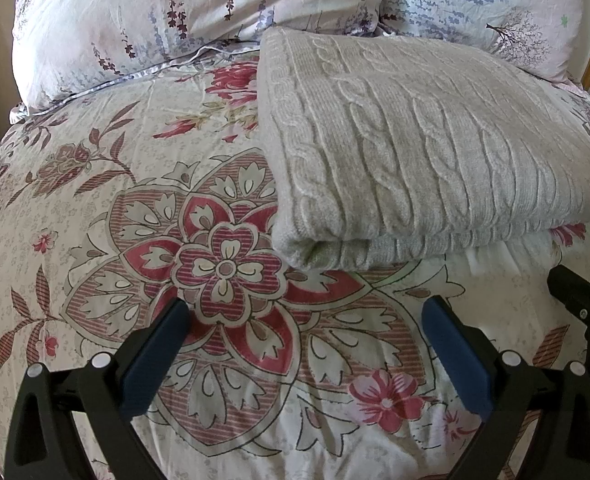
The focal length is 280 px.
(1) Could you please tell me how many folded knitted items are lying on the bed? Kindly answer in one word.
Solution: One
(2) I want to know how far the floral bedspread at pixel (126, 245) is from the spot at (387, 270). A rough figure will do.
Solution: That's roughly 136 mm.
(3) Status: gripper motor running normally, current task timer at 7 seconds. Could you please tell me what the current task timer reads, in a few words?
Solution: 7 seconds
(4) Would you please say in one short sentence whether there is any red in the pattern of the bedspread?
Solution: Yes, the bedspread's pattern has red in it.
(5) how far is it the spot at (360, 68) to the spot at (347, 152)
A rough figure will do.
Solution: My estimate is 70 mm.
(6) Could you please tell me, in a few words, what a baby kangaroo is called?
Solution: A joey
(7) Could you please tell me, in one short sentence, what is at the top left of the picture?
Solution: It is a pillow with a floral print.
